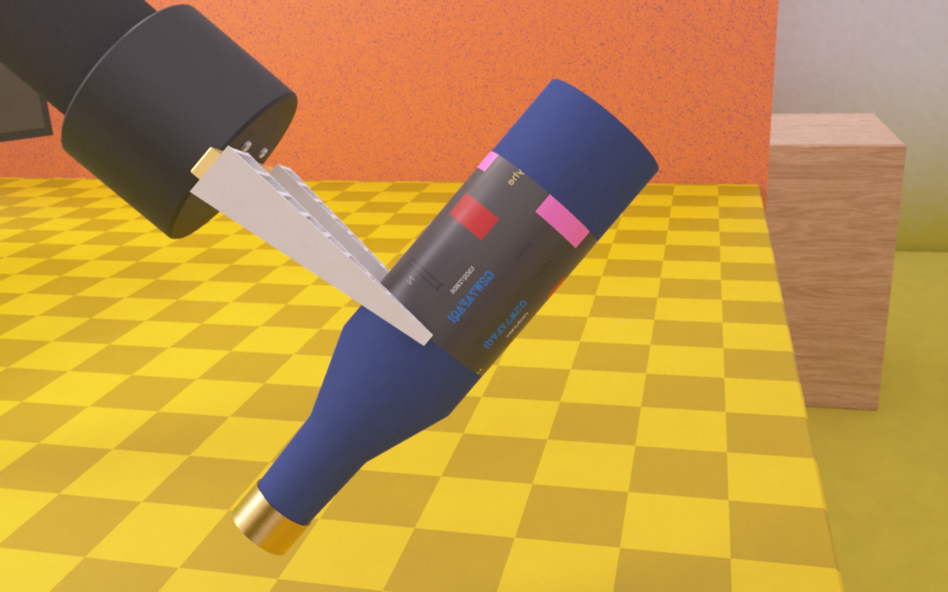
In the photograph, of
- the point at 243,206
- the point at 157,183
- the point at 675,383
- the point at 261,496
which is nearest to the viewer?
the point at 243,206

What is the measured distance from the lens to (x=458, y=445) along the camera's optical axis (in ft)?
1.945

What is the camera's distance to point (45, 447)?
0.615 m

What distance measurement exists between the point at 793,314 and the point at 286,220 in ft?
6.475

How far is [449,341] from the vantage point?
382 mm

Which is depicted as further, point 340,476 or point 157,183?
point 340,476

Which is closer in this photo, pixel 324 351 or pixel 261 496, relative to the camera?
pixel 261 496

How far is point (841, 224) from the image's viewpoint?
81.30 inches

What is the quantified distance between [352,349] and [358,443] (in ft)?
0.132

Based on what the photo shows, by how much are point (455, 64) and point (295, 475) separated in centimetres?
93.6

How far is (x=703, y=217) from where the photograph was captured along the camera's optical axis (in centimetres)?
107.5

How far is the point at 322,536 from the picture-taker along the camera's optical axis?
0.505 m

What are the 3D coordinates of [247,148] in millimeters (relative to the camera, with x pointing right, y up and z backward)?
(-92, 60, -388)

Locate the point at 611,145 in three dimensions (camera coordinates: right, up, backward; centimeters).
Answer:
(5.5, 6.0, -37.8)

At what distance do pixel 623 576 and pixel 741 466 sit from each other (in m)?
0.130

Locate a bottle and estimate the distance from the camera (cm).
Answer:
(457, 300), 38.0 cm

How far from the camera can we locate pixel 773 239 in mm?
2109

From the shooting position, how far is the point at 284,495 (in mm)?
400
